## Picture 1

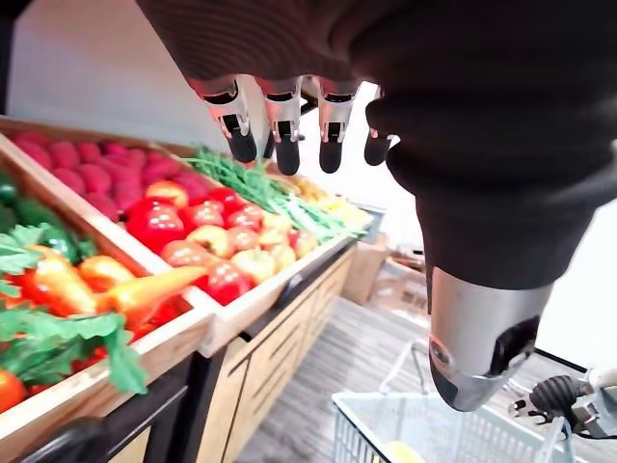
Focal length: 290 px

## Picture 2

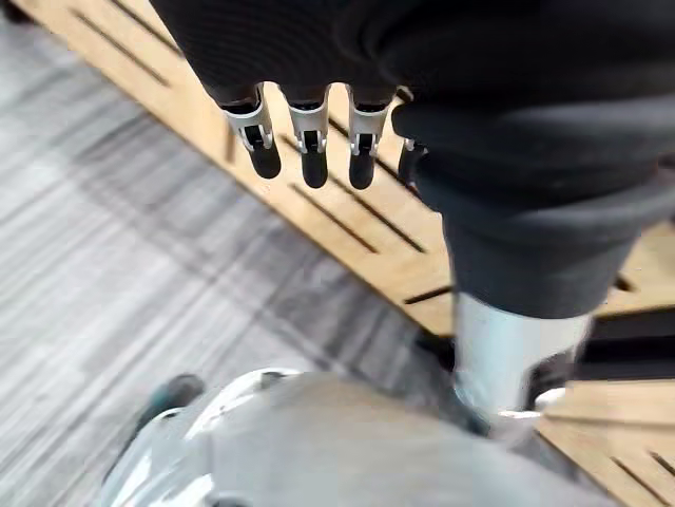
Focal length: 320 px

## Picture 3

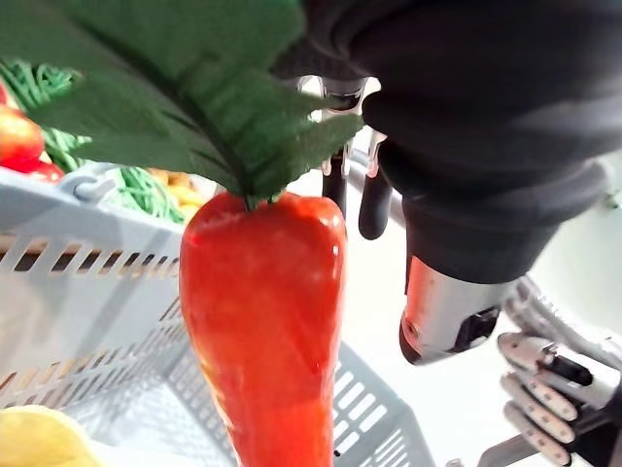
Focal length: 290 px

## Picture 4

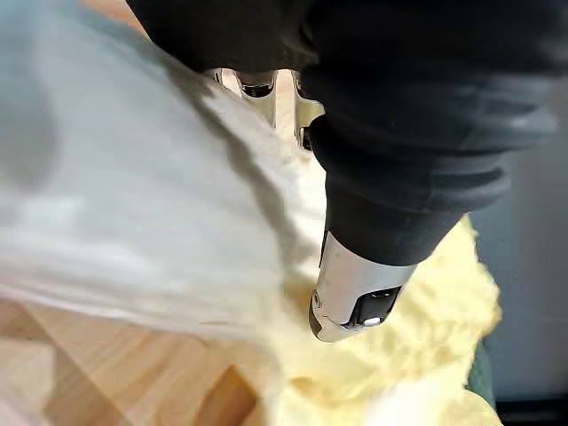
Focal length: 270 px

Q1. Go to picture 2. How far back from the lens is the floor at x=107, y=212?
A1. ~615 mm

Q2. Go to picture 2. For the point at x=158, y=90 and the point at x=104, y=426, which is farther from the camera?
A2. the point at x=158, y=90

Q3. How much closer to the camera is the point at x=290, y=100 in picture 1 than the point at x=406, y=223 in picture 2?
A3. 413 mm

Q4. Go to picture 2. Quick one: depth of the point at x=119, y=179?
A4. ~641 mm

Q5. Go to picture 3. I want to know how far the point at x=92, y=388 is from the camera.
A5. ~259 mm

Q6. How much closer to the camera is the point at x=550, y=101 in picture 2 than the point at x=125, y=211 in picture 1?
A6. 410 mm

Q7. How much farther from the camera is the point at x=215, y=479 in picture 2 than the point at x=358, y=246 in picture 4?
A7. 110 mm

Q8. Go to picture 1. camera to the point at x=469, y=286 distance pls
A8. ~83 mm

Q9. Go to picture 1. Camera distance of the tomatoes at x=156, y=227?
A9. ~441 mm

